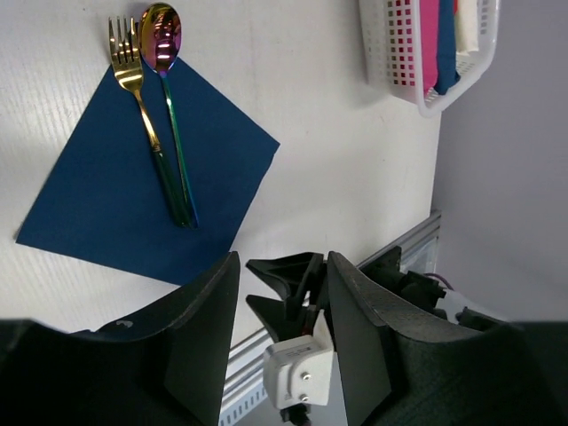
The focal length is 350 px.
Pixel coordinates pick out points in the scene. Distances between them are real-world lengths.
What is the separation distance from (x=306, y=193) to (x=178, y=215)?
0.197m

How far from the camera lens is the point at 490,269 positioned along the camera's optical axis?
822 mm

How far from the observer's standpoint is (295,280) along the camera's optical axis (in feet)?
1.129

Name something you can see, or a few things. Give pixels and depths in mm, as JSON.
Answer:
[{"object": "gold fork", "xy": [132, 79], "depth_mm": 291}, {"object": "iridescent spoon", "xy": [161, 43], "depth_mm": 285}, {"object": "napkin", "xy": [132, 177], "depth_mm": 316}]

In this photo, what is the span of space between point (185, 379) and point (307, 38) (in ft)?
1.404

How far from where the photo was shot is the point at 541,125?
26.48 inches

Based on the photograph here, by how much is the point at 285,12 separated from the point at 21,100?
0.902 feet

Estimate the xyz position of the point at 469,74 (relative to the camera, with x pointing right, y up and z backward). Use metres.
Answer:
(0.289, 0.228, -0.545)

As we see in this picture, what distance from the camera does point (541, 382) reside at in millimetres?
31

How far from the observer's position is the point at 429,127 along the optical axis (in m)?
0.708

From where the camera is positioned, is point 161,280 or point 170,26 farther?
point 161,280

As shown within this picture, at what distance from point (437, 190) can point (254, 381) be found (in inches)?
24.55

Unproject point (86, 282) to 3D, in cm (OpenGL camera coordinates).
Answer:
(-18.0, -5.8, -31.1)

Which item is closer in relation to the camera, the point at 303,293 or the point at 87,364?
the point at 87,364

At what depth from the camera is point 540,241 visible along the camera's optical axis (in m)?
0.730

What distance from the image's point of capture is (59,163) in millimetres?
273

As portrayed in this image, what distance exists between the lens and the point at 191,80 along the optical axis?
0.330 metres

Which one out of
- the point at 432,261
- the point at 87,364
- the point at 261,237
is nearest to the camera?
the point at 87,364
